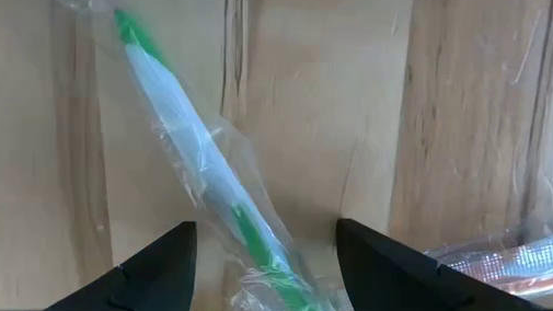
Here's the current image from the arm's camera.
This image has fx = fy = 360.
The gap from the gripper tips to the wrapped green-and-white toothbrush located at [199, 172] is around 1.1 in.
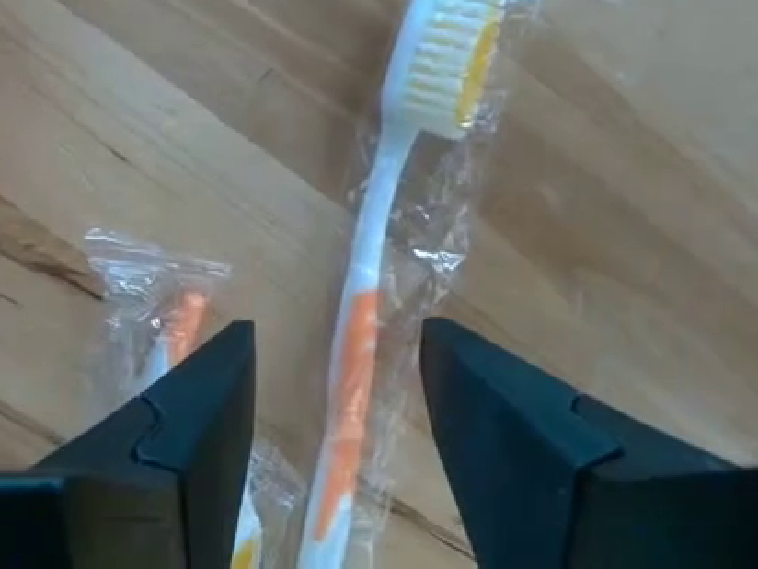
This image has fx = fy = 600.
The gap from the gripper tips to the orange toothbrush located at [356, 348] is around 1.0 in.
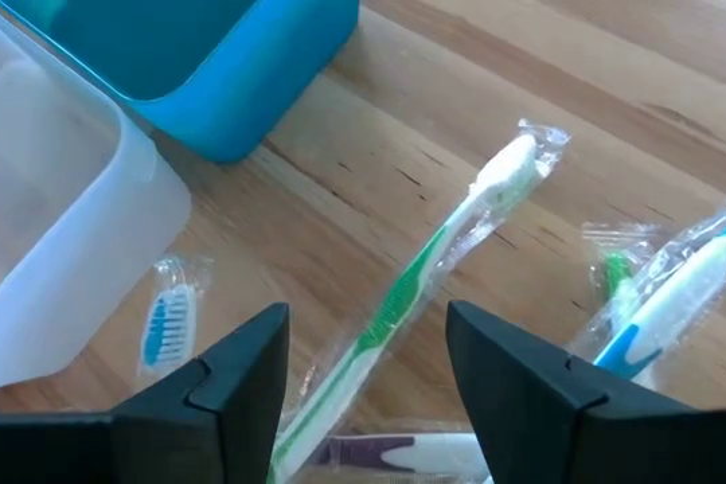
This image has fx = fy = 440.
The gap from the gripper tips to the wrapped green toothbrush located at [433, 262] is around 2.8 in.
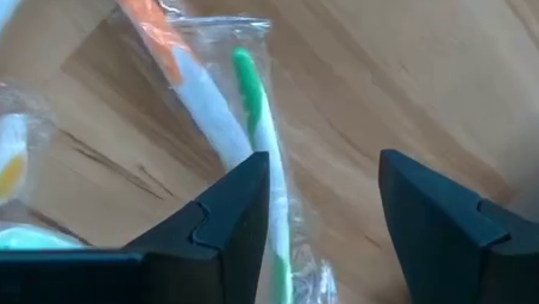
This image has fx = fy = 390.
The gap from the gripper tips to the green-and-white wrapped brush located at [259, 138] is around 1.7 in.
